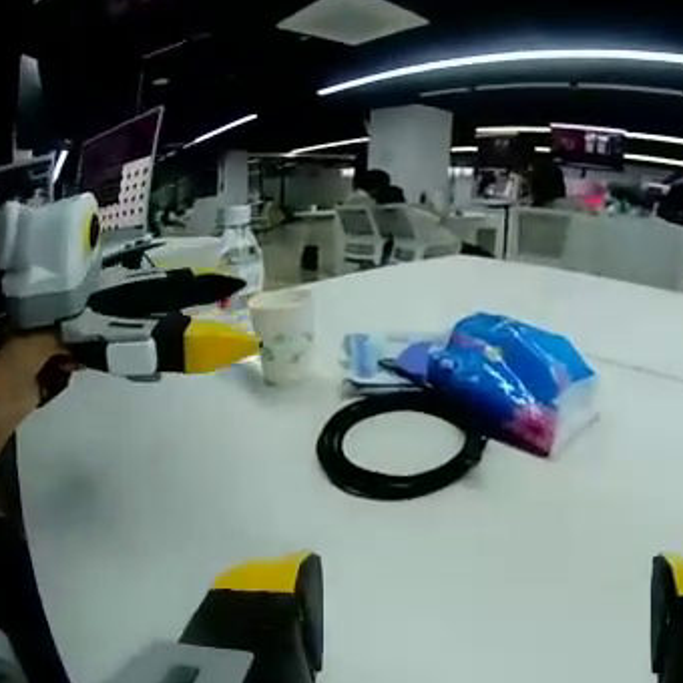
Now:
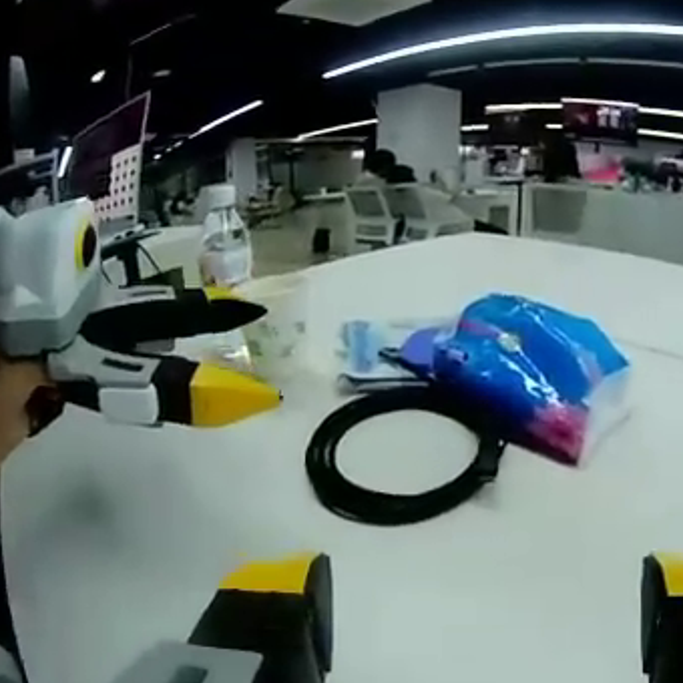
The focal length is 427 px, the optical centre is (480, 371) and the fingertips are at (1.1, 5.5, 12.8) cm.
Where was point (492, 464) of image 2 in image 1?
[476, 454]
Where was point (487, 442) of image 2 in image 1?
[472, 438]
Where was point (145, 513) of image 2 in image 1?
[150, 499]
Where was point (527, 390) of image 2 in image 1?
[507, 395]
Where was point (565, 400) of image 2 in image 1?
[539, 403]
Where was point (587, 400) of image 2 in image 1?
[556, 402]
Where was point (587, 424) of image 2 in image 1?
[557, 422]
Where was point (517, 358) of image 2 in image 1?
[499, 367]
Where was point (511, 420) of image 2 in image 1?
[493, 420]
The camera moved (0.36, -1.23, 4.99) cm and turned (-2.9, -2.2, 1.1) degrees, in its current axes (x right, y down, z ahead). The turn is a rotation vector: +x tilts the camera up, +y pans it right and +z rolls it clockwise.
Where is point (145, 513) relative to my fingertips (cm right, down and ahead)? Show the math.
Match in image 1: (150, 499)
Lens distortion: too large to triangulate
Depth ≈ 19.4 cm
Right of the camera ≈ -20.9 cm
Down from the camera ≈ 8.8 cm
Offset = (right, down, depth) - fingertips = (-20.9, 8.8, 19.4) - (1.1, 5.5, 12.8) = (-22.0, 3.3, 6.6) cm
Between the fingers? no
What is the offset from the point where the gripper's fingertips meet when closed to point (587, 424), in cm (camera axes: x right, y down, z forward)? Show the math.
Match in image 1: (557, 422)
Lens distortion: small
With the camera's turn undone = (557, 422) rotated by (2.9, 2.2, -1.1) degrees = (574, 399)
Parallax in y = 399 - 424 = -25 px
Pixels from centre = 399 - 371 = 28 px
Depth = (focal length × move down - pixels from centre × move ahead) / parallax = (427 × (-1.23) - 28 × 4.99) / (-25) = (-525.21 - 139.72) / (-25) = -664.93 / (-25) = 26.6 cm
Right of the camera ≈ 6.9 cm
Down from the camera ≈ 3.4 cm
Offset = (right, down, depth) - fingertips = (6.9, 3.4, 26.6) - (1.1, 5.5, 12.8) = (5.8, -2.1, 13.8) cm
Between the fingers? no
